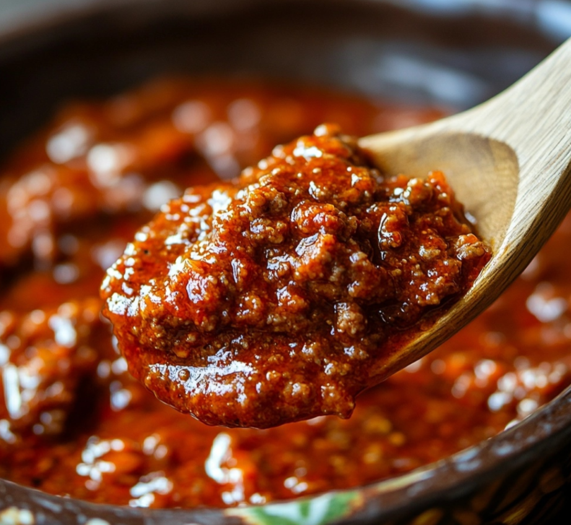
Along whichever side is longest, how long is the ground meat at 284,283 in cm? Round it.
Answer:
roughly 7 centimetres
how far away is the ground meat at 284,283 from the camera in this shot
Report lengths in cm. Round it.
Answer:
roughly 20 centimetres
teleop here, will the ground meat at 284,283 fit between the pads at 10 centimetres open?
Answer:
yes
